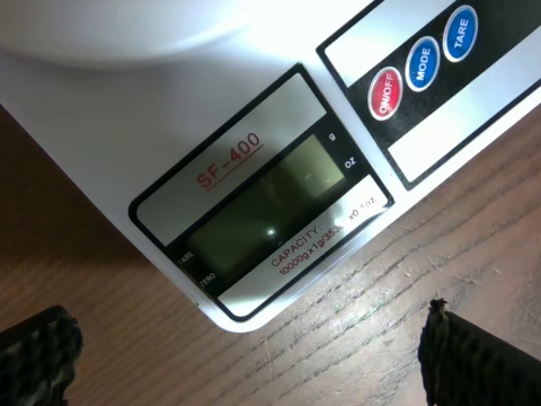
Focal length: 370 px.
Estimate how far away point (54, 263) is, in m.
0.13
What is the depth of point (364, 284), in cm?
14.4
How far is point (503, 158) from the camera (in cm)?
14.0
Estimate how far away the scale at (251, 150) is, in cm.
11.6
